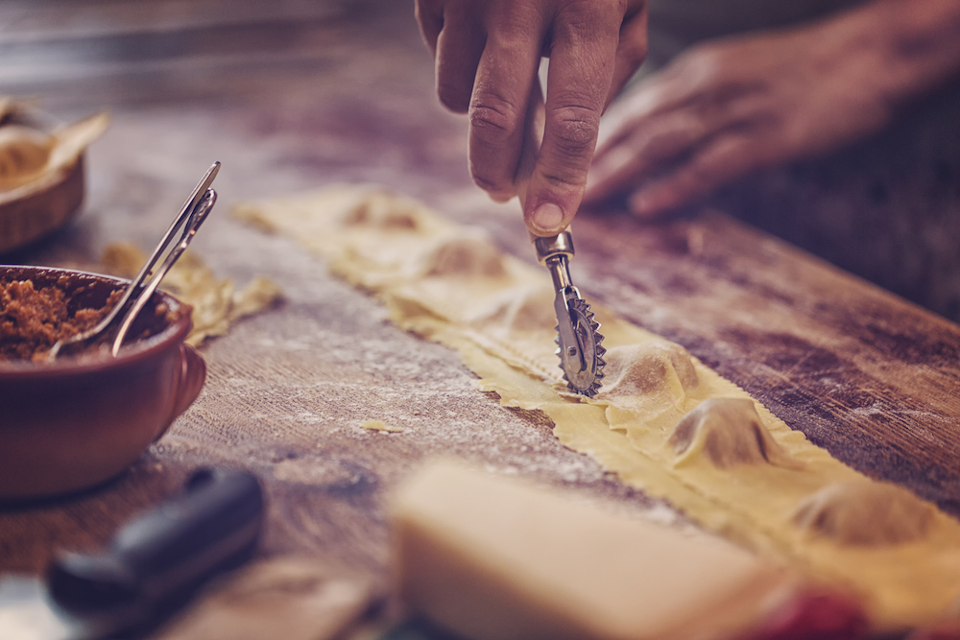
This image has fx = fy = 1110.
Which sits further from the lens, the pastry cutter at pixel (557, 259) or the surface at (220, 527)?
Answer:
pastry cutter at pixel (557, 259)
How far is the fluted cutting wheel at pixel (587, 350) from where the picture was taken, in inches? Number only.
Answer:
15.9
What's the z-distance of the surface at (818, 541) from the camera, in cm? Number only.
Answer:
33.2
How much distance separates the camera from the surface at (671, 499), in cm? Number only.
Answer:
35.4
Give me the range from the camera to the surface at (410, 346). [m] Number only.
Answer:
0.456
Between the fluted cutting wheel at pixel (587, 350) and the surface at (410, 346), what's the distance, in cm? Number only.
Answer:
8.5
